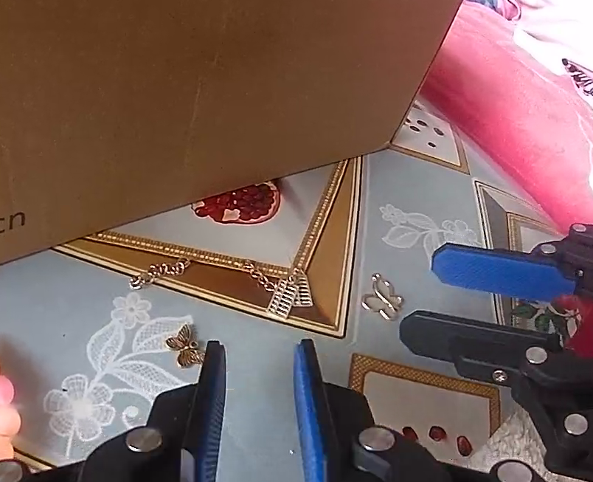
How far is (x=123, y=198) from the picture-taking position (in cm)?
15.8

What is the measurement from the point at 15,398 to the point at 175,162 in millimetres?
101

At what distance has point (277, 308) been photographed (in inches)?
6.49

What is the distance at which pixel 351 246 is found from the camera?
7.84 inches

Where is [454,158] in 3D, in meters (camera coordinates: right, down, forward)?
(0.103, -0.053, 0.277)

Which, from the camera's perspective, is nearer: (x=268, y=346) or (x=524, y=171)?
(x=268, y=346)

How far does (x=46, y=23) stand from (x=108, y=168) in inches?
2.37

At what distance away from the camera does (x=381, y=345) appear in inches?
6.59

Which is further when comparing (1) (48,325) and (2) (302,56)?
(2) (302,56)

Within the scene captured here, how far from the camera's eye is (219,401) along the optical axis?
10.0cm

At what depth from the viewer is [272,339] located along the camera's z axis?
0.512ft

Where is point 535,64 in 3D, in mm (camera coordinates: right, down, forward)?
(262, -189, 415)

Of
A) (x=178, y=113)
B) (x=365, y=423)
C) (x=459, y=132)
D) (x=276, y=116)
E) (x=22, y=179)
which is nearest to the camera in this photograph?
(x=365, y=423)

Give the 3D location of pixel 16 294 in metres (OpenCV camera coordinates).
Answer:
(-0.097, 0.019, 0.135)

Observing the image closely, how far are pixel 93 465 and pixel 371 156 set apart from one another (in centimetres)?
22.0

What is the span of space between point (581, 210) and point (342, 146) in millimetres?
213

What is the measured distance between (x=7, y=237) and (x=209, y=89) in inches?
3.43

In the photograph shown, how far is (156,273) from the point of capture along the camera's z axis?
0.159 meters

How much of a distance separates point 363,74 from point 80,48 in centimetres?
12.7

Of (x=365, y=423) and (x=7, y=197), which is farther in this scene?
(x=7, y=197)

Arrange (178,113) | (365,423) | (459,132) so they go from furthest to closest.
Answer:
(459,132), (178,113), (365,423)

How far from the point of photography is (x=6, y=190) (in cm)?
12.0

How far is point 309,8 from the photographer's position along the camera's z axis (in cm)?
14.2
